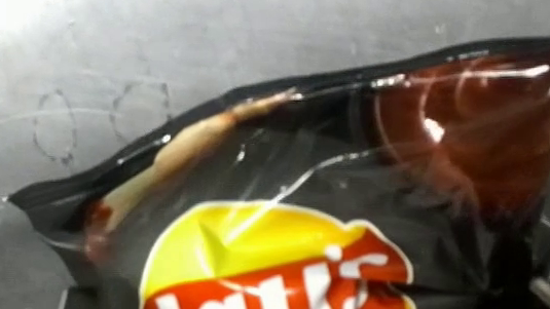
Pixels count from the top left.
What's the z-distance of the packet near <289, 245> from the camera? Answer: Looks like 14.1 centimeters.
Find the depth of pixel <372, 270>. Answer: About 14.2 centimeters.
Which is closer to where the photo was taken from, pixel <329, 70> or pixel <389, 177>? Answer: I'd say pixel <389, 177>.
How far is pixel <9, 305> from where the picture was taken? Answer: About 20.0 centimeters from the camera.
